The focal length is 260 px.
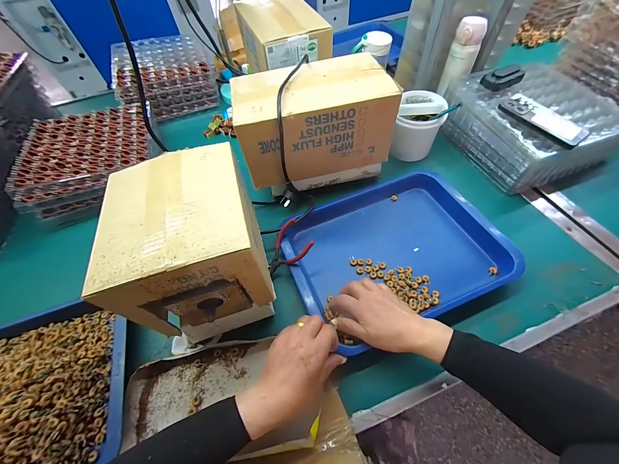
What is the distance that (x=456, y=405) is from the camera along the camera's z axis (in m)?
0.958

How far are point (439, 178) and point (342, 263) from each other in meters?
0.285

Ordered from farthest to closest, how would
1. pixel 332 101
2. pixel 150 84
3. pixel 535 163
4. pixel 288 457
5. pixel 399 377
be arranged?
pixel 150 84
pixel 535 163
pixel 332 101
pixel 399 377
pixel 288 457

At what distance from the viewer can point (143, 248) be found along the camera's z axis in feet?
0.983

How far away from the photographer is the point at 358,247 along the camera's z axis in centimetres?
58.1

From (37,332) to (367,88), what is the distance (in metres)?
0.709

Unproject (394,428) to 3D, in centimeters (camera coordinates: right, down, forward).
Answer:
(15.4, 35.5, 47.5)

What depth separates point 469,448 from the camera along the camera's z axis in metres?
0.890

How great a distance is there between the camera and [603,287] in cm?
45.5

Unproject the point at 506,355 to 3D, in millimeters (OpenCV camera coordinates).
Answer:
(244, 153, 326)

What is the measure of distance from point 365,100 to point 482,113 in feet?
1.046

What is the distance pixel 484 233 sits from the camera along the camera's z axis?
50.6 centimetres

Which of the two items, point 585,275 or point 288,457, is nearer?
point 288,457

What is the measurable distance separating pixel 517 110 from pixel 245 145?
0.562 metres

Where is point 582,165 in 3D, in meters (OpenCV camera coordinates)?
(0.610, -0.150, 0.589)

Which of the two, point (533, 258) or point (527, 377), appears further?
point (533, 258)

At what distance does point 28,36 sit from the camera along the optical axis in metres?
1.712

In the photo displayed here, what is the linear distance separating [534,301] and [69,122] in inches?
43.52

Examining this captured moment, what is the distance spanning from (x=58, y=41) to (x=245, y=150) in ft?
7.960

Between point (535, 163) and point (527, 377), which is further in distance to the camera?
point (535, 163)

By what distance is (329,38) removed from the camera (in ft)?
2.182

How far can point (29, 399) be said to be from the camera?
1.159ft

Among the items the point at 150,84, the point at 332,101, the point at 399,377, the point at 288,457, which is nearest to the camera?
the point at 288,457
